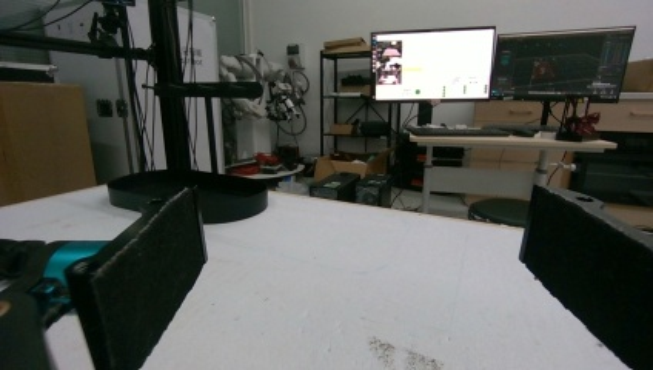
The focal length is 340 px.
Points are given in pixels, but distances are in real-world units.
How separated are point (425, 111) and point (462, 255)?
63.24 inches

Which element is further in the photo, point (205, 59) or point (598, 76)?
point (205, 59)

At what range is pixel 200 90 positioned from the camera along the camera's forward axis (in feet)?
1.81

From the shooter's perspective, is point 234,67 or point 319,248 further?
point 234,67

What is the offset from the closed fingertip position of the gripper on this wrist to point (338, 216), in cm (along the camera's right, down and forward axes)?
(1.0, 3.7, 38.7)

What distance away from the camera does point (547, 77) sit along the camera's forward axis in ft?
5.23

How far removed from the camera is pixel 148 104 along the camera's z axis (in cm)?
181.2

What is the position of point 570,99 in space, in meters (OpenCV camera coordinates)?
(1.076, -0.379, 1.453)

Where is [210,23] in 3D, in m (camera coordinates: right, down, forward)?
(-0.844, -1.188, 2.438)

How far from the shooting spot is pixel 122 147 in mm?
2066

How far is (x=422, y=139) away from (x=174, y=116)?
1.06 m

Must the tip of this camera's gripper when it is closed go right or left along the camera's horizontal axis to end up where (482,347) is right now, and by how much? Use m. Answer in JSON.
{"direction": "right", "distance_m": 0.103}

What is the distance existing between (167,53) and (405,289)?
4.320 ft

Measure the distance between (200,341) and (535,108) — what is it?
98.86 inches

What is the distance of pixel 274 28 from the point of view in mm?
3661

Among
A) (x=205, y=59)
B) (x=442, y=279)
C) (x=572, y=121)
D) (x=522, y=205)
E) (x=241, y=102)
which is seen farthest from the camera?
(x=241, y=102)

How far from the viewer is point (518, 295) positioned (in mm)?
301

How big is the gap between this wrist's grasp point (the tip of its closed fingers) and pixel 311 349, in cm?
16.3

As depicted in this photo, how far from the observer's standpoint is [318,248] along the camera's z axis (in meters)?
0.39

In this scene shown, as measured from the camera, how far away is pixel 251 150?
10.542 ft

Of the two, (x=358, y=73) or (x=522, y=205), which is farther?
(x=358, y=73)

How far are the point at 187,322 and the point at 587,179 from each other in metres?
2.60

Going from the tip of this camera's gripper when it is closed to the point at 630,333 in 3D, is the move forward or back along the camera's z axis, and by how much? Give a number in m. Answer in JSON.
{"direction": "back", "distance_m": 0.050}

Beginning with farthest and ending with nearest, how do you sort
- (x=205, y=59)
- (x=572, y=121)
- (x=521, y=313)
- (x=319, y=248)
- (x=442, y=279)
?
(x=205, y=59), (x=572, y=121), (x=319, y=248), (x=442, y=279), (x=521, y=313)

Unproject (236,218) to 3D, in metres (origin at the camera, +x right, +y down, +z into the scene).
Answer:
(-0.127, 0.046, 0.477)

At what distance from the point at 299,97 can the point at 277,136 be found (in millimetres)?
548

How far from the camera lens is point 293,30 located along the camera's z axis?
3.57 meters
